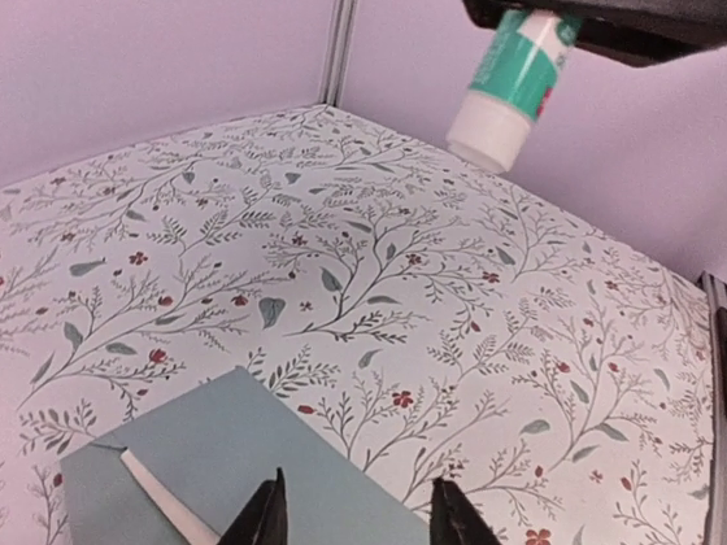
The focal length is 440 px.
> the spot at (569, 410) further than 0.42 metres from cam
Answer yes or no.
no
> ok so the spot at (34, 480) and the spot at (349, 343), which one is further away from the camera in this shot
spot at (349, 343)
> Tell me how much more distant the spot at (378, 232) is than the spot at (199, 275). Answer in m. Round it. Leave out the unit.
0.10
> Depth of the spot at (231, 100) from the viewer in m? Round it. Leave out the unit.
0.63
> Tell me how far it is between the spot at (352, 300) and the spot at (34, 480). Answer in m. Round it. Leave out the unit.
0.25
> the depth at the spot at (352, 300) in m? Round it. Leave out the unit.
0.34
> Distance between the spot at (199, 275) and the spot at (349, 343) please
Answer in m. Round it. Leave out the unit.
0.13
